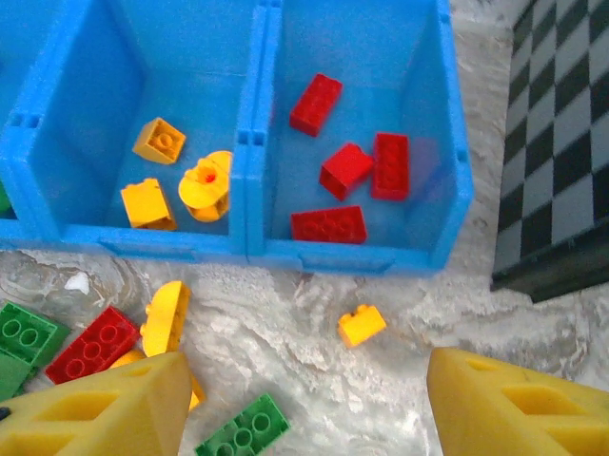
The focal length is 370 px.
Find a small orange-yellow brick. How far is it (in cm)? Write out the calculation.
Position in the image: (358, 327)
Edges: (341, 335), (379, 312)
Size in pixels = √((379 − 341)² + (335 − 312)²) = 44 px
True size ≈ 3.5 cm
Distance from the camera = focal length × true size ÷ size in pixels = 370 × 3.5 ÷ 44 = 29.4 cm
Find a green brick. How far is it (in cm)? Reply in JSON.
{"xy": [30, 337], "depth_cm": 28.9}
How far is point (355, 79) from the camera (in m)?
0.41
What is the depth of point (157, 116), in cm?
38.6
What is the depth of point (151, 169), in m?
0.36
